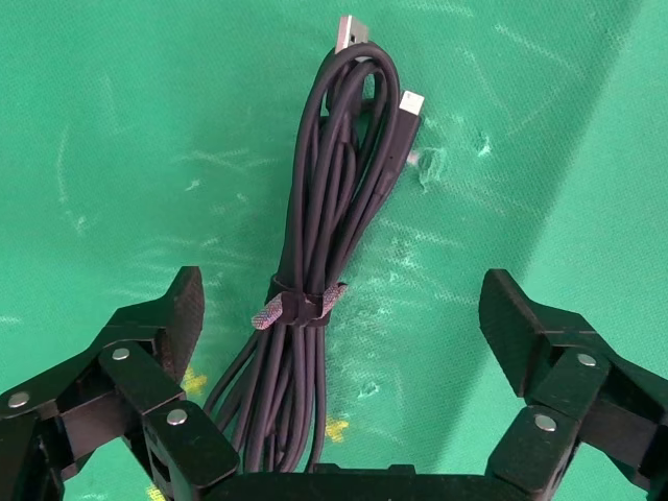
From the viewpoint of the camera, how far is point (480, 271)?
0.17m

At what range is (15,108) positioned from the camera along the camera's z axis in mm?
162

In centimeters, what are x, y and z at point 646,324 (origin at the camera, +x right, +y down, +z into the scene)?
(12.4, 2.9, 18.2)

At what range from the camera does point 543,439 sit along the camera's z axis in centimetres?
8.2

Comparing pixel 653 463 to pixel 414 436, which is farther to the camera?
pixel 414 436

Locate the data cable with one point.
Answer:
(334,197)

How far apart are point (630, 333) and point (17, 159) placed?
0.810ft

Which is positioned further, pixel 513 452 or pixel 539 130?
pixel 539 130

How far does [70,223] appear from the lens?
0.558 ft

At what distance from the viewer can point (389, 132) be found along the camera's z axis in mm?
141

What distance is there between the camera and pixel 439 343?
0.596ft

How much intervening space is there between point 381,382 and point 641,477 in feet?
0.31

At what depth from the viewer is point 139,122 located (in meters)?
0.16

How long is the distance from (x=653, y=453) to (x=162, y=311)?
124 mm

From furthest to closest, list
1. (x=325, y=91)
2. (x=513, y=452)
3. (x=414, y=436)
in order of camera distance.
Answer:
1. (x=414, y=436)
2. (x=325, y=91)
3. (x=513, y=452)

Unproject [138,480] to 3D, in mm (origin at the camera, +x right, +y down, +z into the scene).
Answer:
(-84, 99, 190)

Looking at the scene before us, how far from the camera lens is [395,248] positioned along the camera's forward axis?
17.3 cm

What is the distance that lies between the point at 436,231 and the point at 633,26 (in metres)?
0.10
